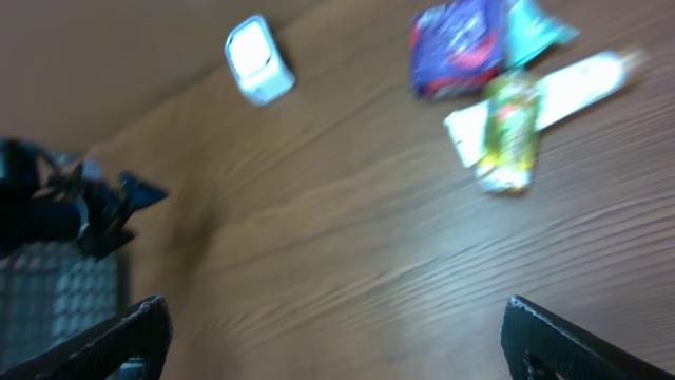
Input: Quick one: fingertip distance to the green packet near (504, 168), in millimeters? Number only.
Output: 385
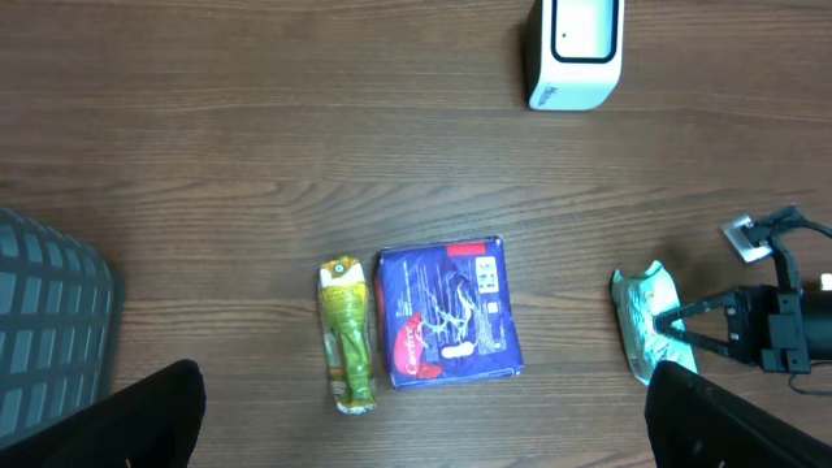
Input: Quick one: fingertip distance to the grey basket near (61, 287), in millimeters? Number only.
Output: 343
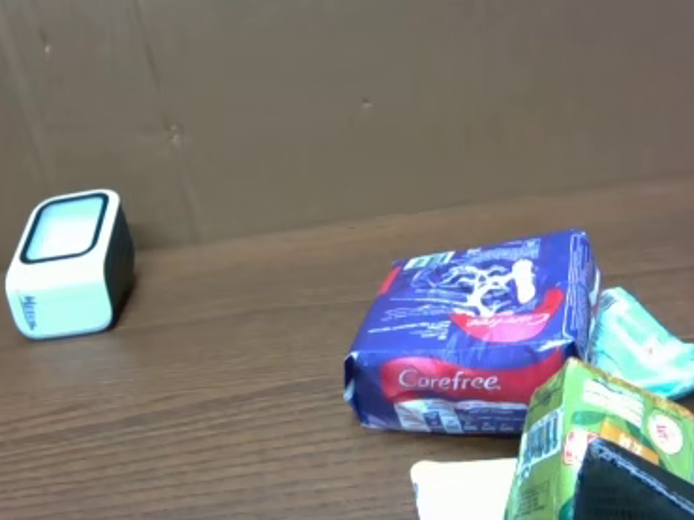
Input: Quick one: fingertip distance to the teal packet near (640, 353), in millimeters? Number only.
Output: 311
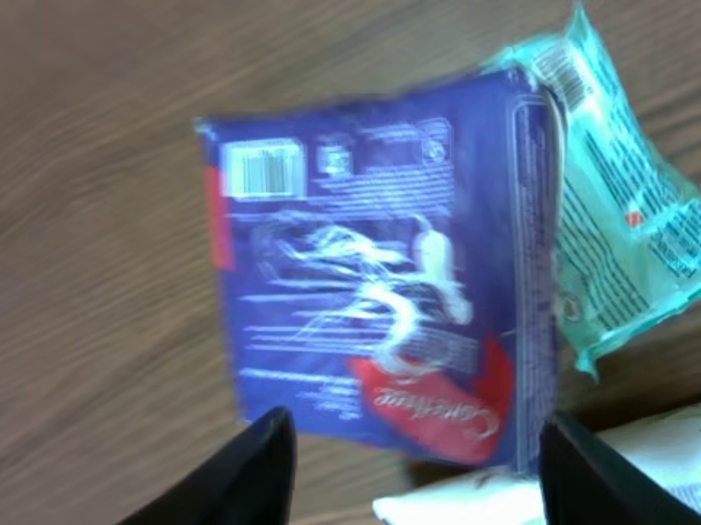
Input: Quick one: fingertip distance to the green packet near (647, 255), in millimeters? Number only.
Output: 121
